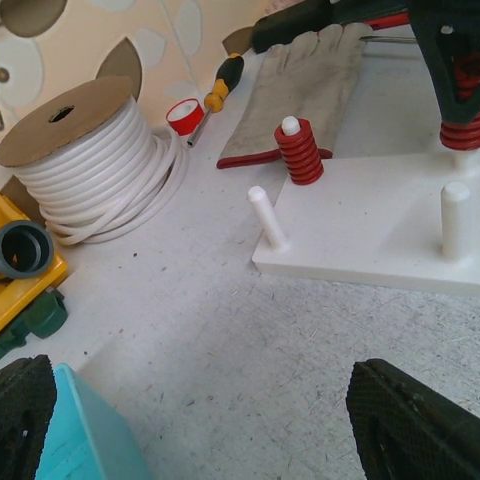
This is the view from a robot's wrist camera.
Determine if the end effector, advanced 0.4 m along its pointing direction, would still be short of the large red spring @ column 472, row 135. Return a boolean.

false

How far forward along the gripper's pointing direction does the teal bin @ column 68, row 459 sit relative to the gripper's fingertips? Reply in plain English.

It's 0.114 m.

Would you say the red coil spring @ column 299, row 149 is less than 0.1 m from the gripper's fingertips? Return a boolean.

false

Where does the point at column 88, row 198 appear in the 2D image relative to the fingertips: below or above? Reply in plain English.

The point at column 88, row 198 appears above the fingertips in the 2D image.

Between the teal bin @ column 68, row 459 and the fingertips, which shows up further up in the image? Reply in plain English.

The fingertips are further up in the image.

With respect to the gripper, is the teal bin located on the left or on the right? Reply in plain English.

I'd say left.

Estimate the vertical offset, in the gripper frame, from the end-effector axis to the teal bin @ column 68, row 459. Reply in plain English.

Go 0.192 m down.

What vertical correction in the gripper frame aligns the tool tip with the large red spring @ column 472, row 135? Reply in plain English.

Move the gripper 0.029 m up.

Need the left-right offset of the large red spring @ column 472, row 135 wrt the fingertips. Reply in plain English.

0.168 m right, more or less.

